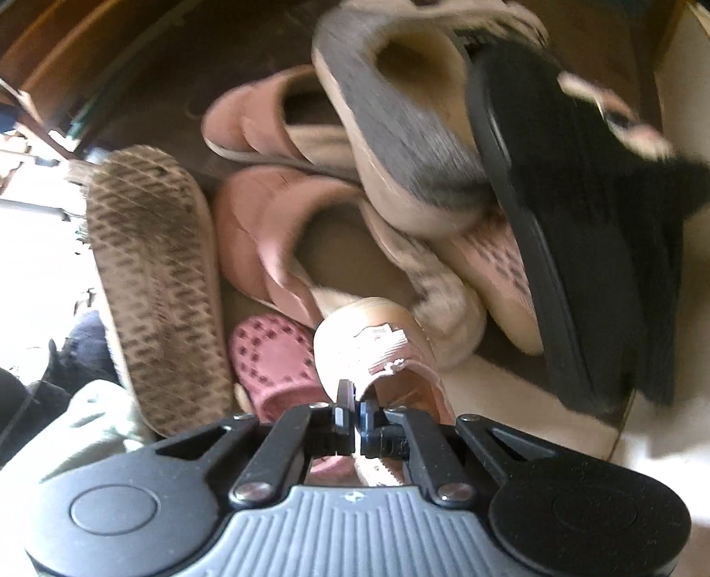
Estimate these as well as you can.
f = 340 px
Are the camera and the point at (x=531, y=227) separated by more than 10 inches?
No.
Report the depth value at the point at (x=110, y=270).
The depth is 8.5 inches.
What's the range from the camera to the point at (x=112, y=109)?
18.8 inches.
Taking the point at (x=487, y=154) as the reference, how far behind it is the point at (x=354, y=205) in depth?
Depth difference is 2.8 inches.
